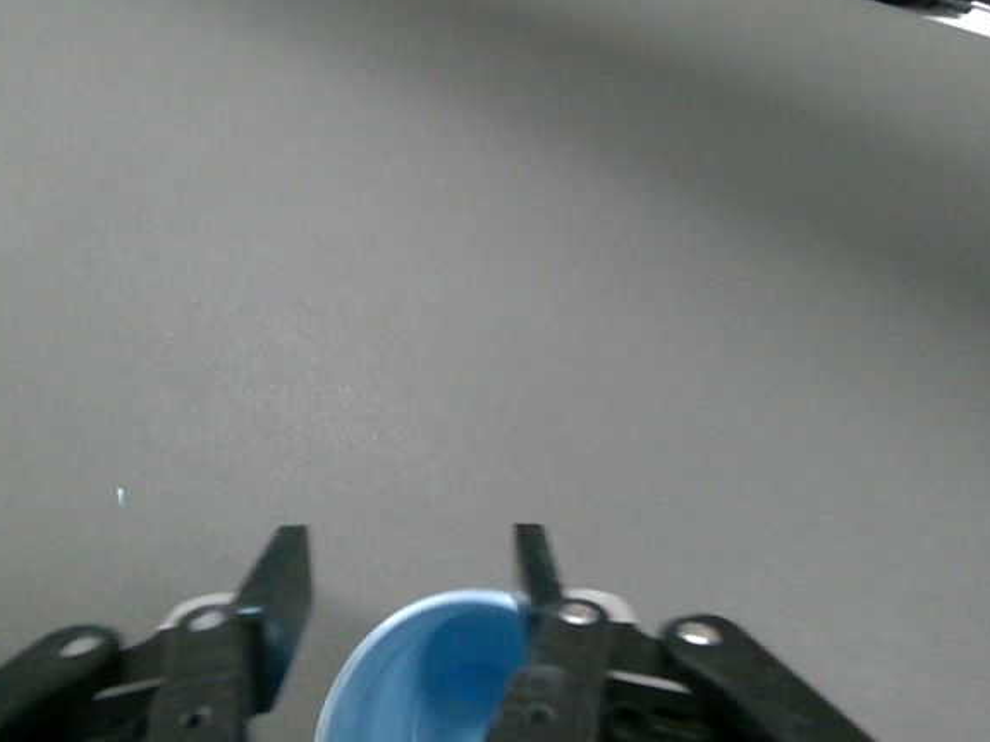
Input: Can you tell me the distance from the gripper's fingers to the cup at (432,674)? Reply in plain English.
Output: The cup at (432,674) is 2.0 inches away.
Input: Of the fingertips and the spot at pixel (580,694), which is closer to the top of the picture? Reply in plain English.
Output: The fingertips are closer to the top edge than the spot at pixel (580,694).
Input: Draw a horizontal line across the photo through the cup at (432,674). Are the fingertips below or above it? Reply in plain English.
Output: The fingertips appear above the cup at (432,674) in the photo.
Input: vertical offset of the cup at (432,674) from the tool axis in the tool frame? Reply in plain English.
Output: It's 1.6 inches down in the gripper's frame.
